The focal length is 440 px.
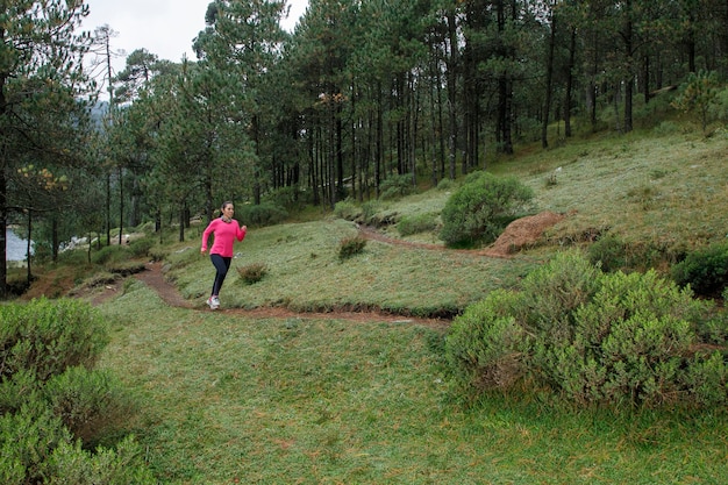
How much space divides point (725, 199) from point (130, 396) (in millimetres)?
9293

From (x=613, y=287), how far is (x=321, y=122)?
1325 inches

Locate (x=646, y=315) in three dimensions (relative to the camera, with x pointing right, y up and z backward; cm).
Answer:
(236, -61, -366)

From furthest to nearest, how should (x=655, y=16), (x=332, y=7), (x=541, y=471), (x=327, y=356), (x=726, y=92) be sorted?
(x=332, y=7) > (x=655, y=16) > (x=726, y=92) > (x=327, y=356) > (x=541, y=471)

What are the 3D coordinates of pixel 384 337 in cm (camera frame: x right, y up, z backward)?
(27, -126, -581)

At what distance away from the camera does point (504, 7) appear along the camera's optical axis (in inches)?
1249

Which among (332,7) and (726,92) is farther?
(332,7)

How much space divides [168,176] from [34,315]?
17.7 meters

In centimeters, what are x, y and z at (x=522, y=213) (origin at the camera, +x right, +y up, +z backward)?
(418, 77, -1155)

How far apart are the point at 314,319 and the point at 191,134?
14.9 meters

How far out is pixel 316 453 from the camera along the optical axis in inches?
144

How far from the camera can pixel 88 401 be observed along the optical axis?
3.46 meters

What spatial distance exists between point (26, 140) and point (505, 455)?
766 inches

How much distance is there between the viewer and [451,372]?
4.71m

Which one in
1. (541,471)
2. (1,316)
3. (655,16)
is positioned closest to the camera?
(541,471)

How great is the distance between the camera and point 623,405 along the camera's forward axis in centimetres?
354

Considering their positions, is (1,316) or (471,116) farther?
(471,116)

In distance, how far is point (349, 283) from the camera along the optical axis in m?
9.07

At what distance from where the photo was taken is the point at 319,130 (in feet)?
122

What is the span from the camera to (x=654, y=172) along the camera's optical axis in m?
11.0

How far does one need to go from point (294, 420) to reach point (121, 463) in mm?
1637

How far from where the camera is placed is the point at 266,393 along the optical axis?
4906mm

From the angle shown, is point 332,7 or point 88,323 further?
point 332,7
